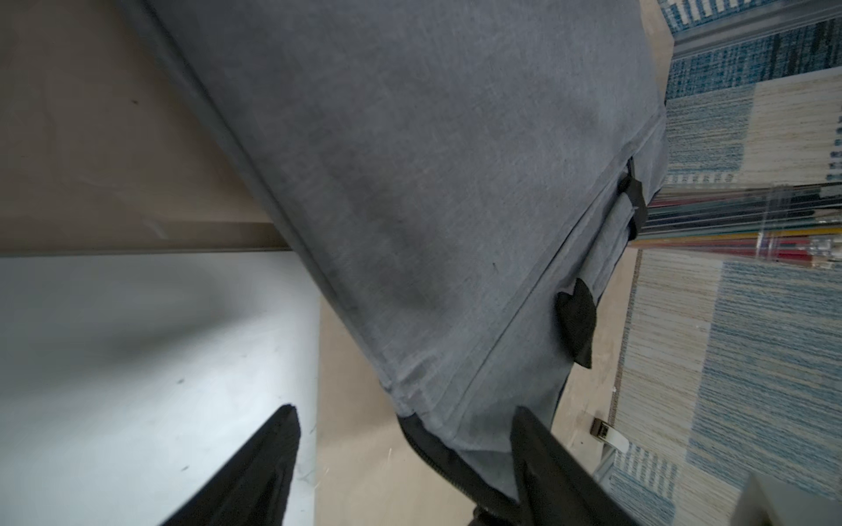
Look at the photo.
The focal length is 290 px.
Decreasing the gripper's distance from the silver laptop at 136,364 requires a lateral move to the left.
Which way the silver laptop at 136,364 moves to reach the grey laptop bag at 432,181, left or right in the image: right.
Sliding the grey laptop bag at 432,181 over to the silver laptop at 136,364 would move it in the image in this vertical direction: down.
